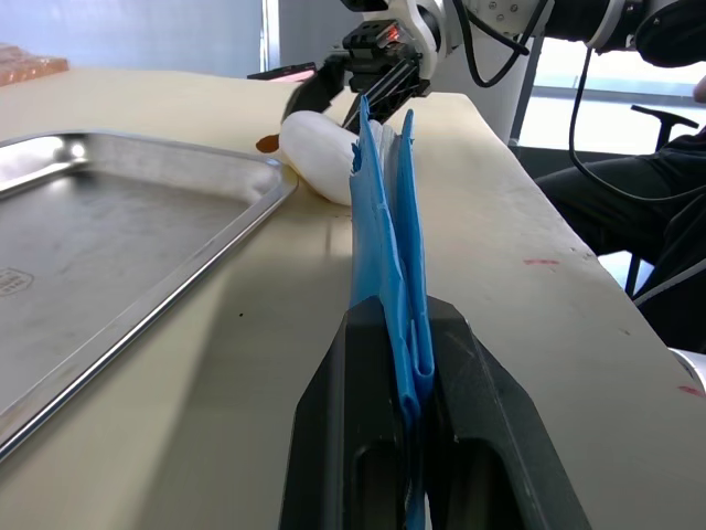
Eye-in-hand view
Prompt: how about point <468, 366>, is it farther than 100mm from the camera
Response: nope

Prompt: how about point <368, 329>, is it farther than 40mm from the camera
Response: yep

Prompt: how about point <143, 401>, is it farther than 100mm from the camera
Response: yep

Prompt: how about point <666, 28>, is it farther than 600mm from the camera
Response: nope

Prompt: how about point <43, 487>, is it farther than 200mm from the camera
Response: nope

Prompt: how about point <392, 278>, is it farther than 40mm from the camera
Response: yep

